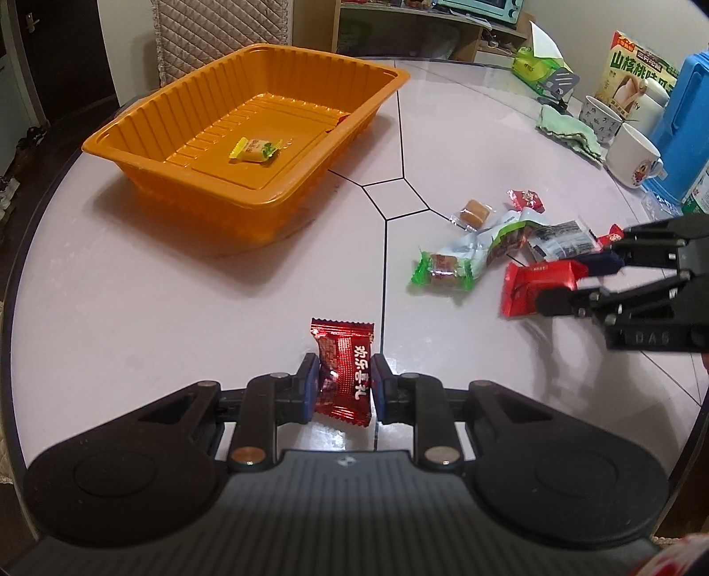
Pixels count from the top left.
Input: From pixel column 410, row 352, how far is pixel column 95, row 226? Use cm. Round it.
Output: 29
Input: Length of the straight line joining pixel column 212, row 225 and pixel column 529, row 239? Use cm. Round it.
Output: 26
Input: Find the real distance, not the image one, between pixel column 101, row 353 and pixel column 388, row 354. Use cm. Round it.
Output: 20
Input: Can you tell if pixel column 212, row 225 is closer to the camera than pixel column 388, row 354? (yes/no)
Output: No.
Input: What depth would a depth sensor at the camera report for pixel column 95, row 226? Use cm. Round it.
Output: 24
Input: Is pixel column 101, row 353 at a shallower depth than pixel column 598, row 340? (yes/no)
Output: Yes.
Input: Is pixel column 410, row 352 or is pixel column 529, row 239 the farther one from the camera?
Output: pixel column 529, row 239
